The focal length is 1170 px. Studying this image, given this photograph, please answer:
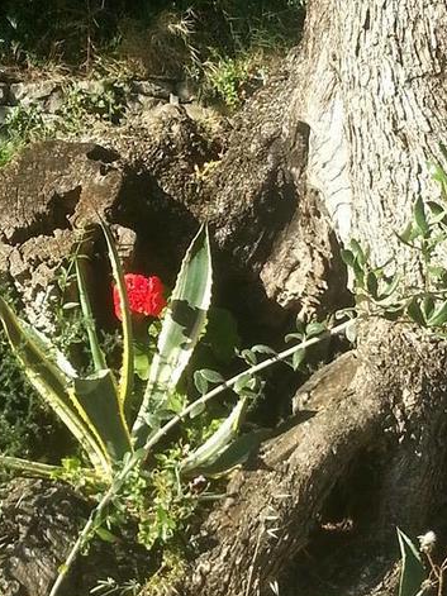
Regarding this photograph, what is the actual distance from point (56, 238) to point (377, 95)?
47.4 inches

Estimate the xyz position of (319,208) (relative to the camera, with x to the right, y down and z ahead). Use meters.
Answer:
(0.34, -0.32, 4.19)

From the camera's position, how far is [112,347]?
4037 mm

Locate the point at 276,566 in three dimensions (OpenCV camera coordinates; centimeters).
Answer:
(16, 81, 349)

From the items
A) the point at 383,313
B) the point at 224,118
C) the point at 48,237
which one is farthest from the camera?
the point at 224,118

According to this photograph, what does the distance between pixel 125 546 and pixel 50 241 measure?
46.4 inches

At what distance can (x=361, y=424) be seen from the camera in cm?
363

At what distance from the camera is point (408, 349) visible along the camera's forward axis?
3764 mm

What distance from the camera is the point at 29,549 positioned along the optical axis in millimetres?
3324

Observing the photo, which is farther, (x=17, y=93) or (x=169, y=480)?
(x=17, y=93)

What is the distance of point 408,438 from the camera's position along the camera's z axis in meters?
3.73

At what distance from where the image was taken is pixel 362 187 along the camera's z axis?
13.0ft

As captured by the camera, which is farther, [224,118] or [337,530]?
[224,118]

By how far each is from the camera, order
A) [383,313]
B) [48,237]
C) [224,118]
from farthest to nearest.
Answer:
1. [224,118]
2. [48,237]
3. [383,313]

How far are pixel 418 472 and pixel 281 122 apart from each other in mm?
1408

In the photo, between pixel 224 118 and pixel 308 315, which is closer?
pixel 308 315

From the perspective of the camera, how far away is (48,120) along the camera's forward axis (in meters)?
6.48

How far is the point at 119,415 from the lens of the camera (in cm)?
352

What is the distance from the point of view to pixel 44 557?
3.32 meters

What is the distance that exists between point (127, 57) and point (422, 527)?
3.75 m

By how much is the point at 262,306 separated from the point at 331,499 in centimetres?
86

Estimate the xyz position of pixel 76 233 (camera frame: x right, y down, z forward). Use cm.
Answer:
(-51, -22, 403)

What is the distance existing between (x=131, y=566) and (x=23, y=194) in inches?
56.3
